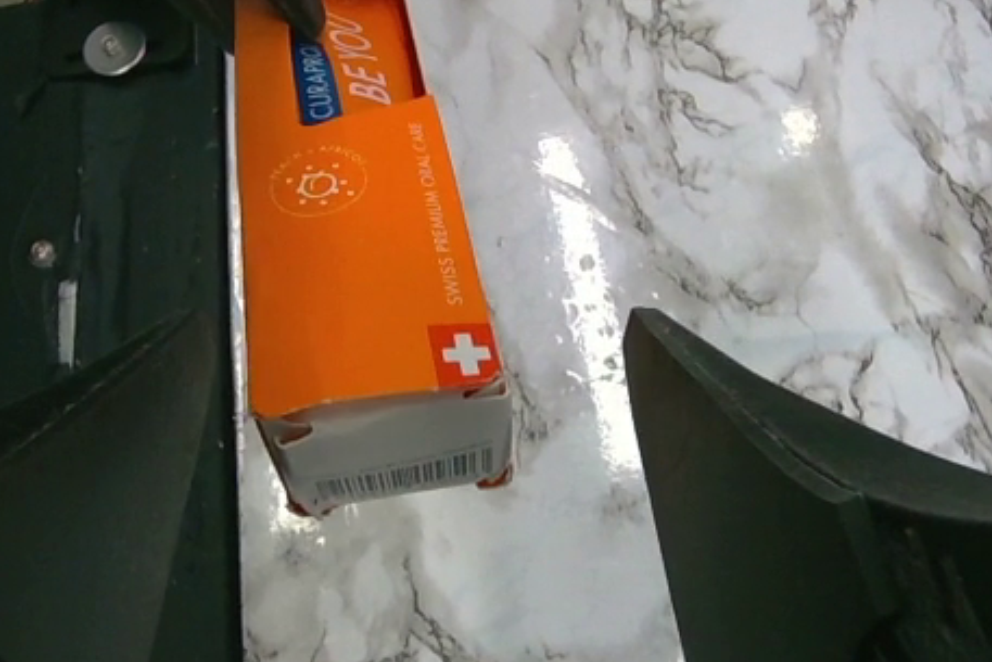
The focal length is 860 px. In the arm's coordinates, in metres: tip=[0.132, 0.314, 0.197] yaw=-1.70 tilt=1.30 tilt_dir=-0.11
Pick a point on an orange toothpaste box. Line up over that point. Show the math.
Orange toothpaste box: at (378, 376)
Where the gripper would land: (414, 330)
Offset right in the picture ≈ -0.003 m
Offset up in the picture ≈ -0.016 m
Picture right, in the arm's axes = (cos(yaw), sin(yaw)) = (cos(-1.70), sin(-1.70)) = (-0.129, -0.992)
Picture up, in the arm's axes = (-sin(yaw), cos(yaw)) = (0.992, -0.129)
Move = offset right · picture right + offset up · picture up = -0.003 · (-0.129, -0.992) + (-0.016) · (0.992, -0.129) = (-0.015, 0.005) m
Goal = tip + move = (0.132, 0.314) + (-0.015, 0.005) = (0.117, 0.319) m
Length of the move = √((-0.015)² + 0.005²) = 0.016 m
Lined up to begin with (within 0.02 m)? 0.016 < 0.02, so yes
